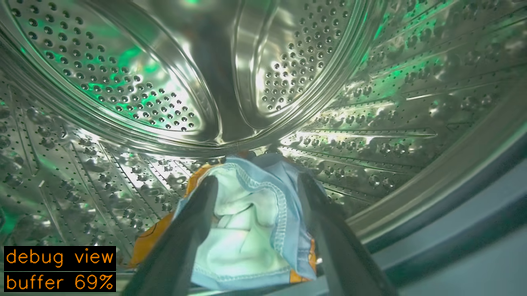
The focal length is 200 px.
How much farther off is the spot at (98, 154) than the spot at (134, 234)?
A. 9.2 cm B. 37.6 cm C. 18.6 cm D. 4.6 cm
D

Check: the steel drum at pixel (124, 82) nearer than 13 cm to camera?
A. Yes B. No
B

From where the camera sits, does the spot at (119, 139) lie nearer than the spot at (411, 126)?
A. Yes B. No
B

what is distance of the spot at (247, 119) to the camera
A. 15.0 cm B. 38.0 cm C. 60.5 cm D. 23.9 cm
B

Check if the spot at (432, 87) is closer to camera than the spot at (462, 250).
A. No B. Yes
A

